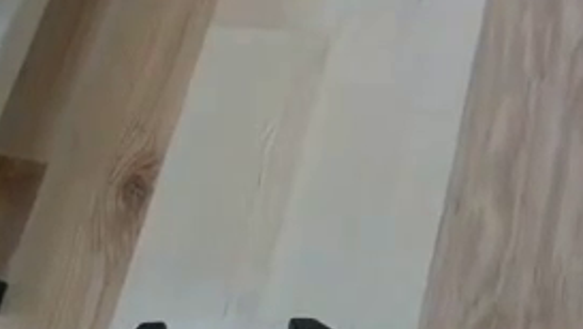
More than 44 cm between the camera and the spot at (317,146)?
no
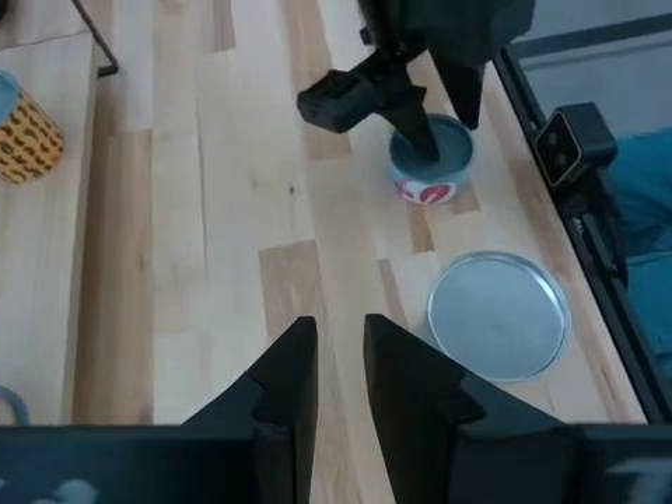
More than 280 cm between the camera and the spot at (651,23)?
no
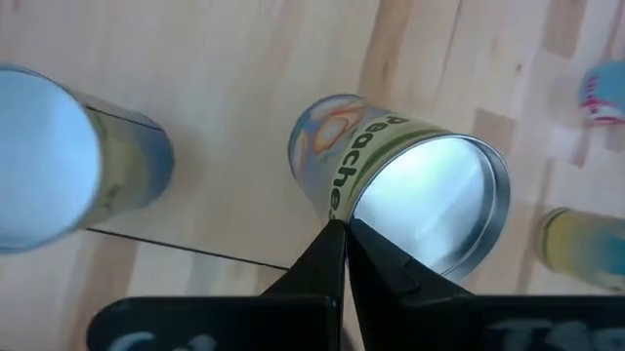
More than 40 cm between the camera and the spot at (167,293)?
no
